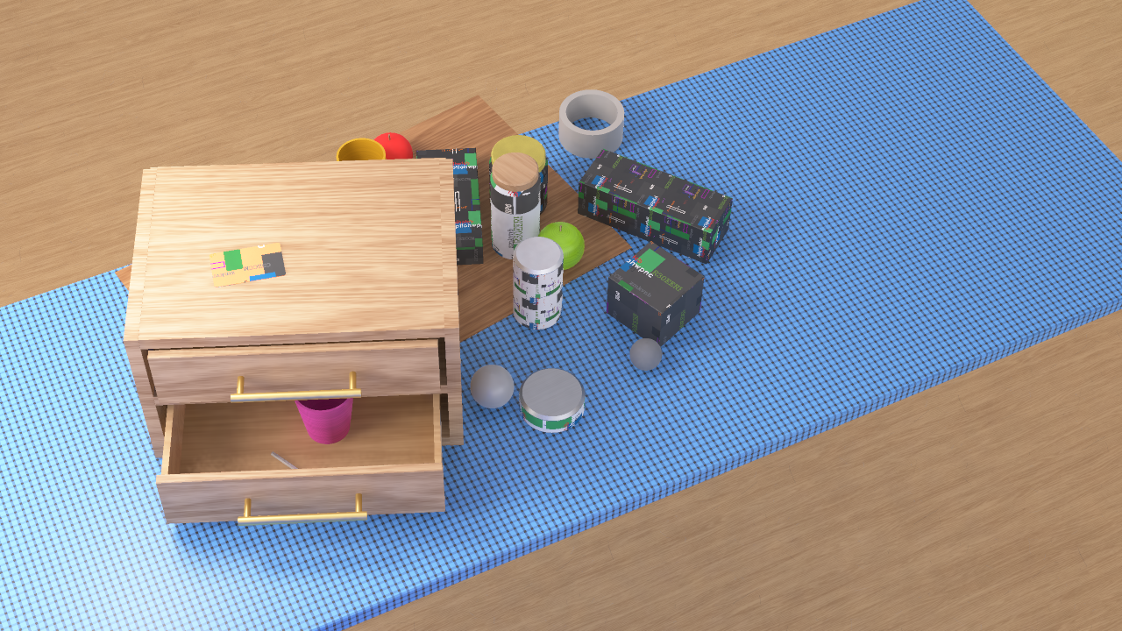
The ball at <492, 386> is how far from the can at <537, 282> in m? Number only.

0.15

At what distance from the camera does the spot at <764, 104> appear in m? Number only.

2.66

Please determine how far apart the spot at <464, 269> and the spot at <764, 104> are. Give it in m. Number only.

0.56

How far does the spot at <377, 620> sit from the spot at <563, 9> in m? Number only.

1.67

Is the spot at <464, 269> further back in the scene than the spot at <377, 620>?

No.

How much farther from the camera is the spot at <563, 9> than the can at <537, 282> in m? Number only.

1.87

How far does the camera sit from the ball at <492, 386> in m? Number only.

2.25

